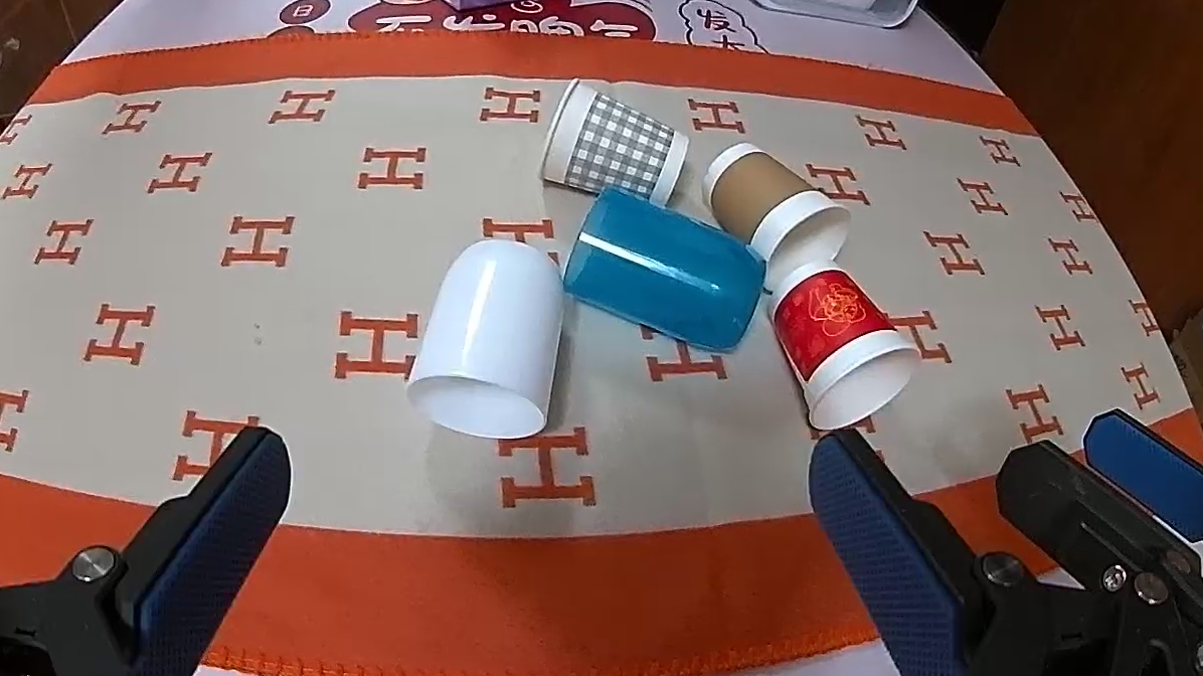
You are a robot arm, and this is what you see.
Input: If the wrist rolled 180 degrees so the camera is upside down, would the red paper cup seen at (855,364) show up to the left or right of the blue plastic cup seen at (671,273)?
Output: Left
Input: In image coordinates where x increases rightward, what sign, negative or positive, does the horizontal displacement from the red paper cup seen at (855,364) to the blue plastic cup seen at (671,273) have?
Output: Negative
